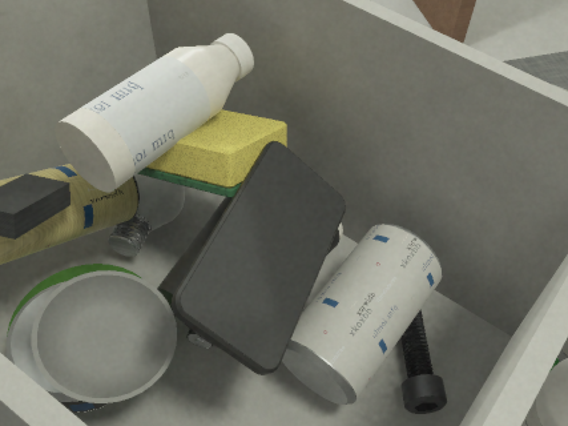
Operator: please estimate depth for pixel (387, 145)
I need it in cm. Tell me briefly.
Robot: About 44.2 cm.
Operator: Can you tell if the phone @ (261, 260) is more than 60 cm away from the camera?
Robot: No.
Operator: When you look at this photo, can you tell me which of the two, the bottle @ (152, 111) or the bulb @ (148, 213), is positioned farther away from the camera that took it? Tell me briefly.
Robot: The bulb.
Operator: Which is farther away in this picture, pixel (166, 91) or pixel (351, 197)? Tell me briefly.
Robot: That would be pixel (351, 197).
